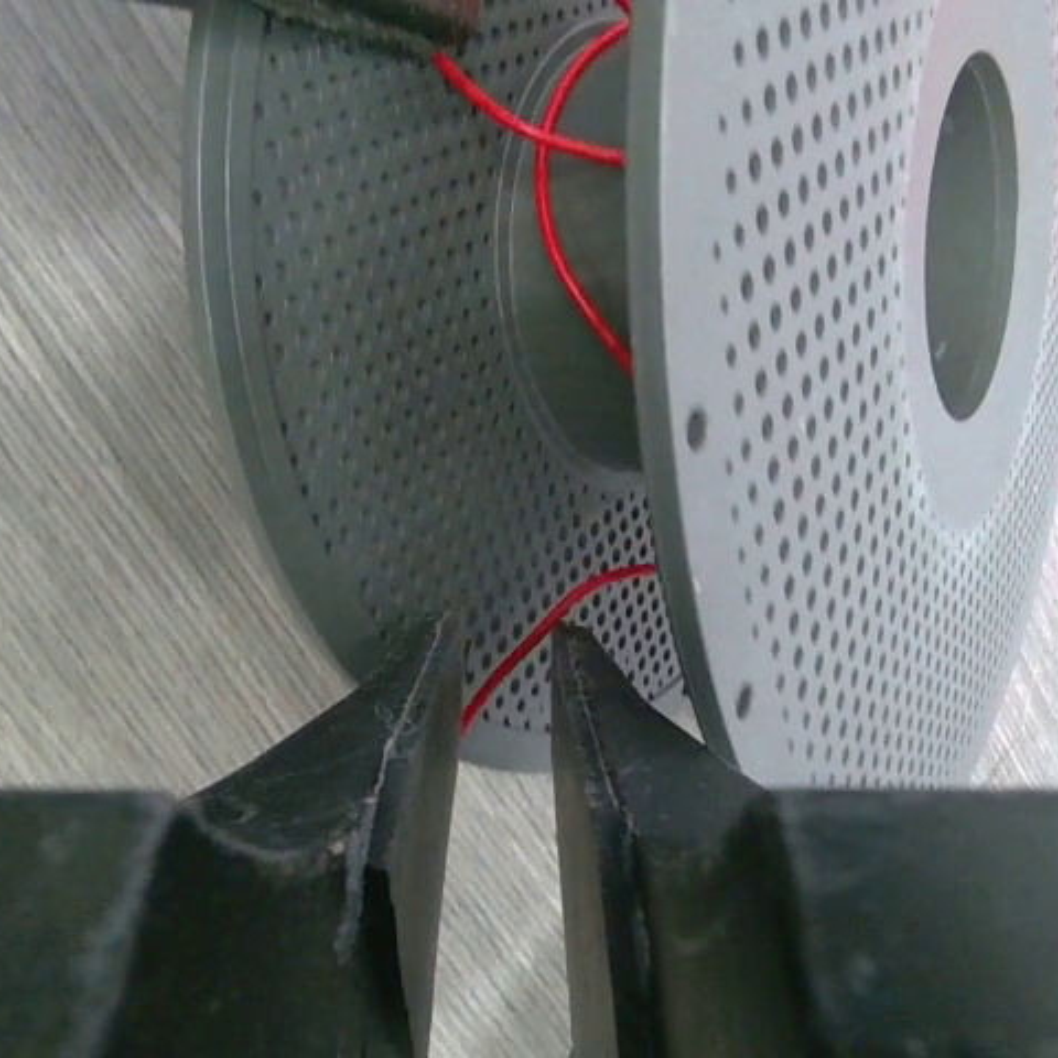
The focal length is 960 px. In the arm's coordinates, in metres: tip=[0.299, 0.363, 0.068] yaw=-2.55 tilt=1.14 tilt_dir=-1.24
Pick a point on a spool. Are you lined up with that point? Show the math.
Spool: at (470, 468)
Spot straight below the gripper: (499, 639)
Error right in the image ≈ -0.007 m
Error up in the image ≈ 0.026 m
Image right, in the arm's axes = (cos(yaw), sin(yaw)) = (cos(-2.55), sin(-2.55)) = (-0.830, -0.558)
Image up, in the arm's axes = (-sin(yaw), cos(yaw)) = (0.558, -0.830)
Move = error right · image right + error up · image up = -0.007 · (-0.830, -0.558) + 0.026 · (0.558, -0.830) = (0.020, -0.018) m
New position = tip + move = (0.299, 0.363) + (0.020, -0.018) = (0.319, 0.345) m
Length of the move = √(0.020² + (-0.018)²) = 0.027 m
Lined up (within 0.02 m)? 0.027 ≥ 0.02, so no
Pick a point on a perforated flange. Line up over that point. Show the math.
Perforated flange: at (867, 131)
Spot straight below the gripper: (499, 639)
Error right in the image ≈ 0.008 m
Error up in the image ≈ 0.051 m
Image right, in the arm's axes = (cos(yaw), sin(yaw)) = (cos(-2.55), sin(-2.55)) = (-0.830, -0.558)
Image up, in the arm's axes = (-sin(yaw), cos(yaw)) = (0.558, -0.830)
Move = error right · image right + error up · image up = 0.008 · (-0.830, -0.558) + 0.051 · (0.558, -0.830) = (0.022, -0.047) m
New position = tip + move = (0.299, 0.363) + (0.022, -0.047) = (0.321, 0.316) m
Length of the move = √(0.022² + (-0.047)²) = 0.052 m
Lined up before moving (within 0.02 m)? 0.052 ≥ 0.02, so no
